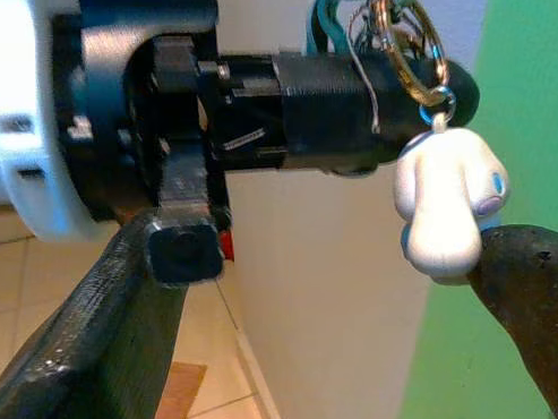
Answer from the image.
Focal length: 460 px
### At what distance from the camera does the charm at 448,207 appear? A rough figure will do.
The depth is 9 centimetres.

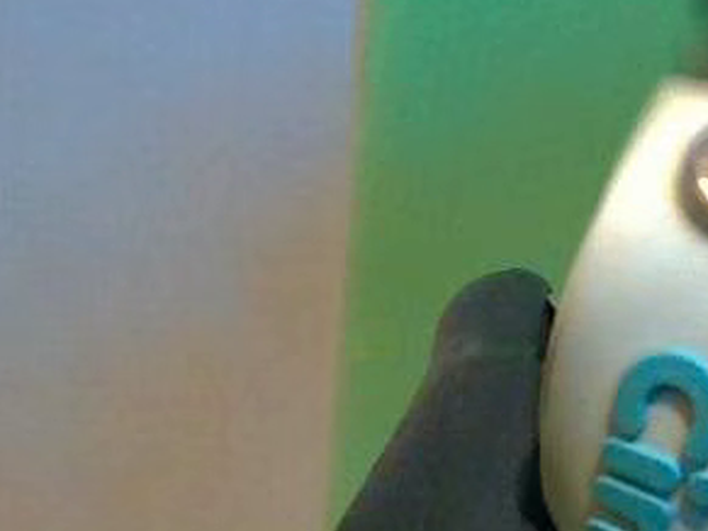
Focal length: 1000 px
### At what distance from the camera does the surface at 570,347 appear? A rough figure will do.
The depth is 6 centimetres.

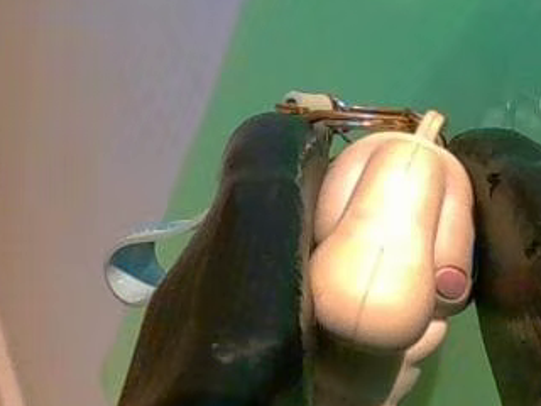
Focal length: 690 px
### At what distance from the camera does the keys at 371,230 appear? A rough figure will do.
The depth is 8 centimetres.

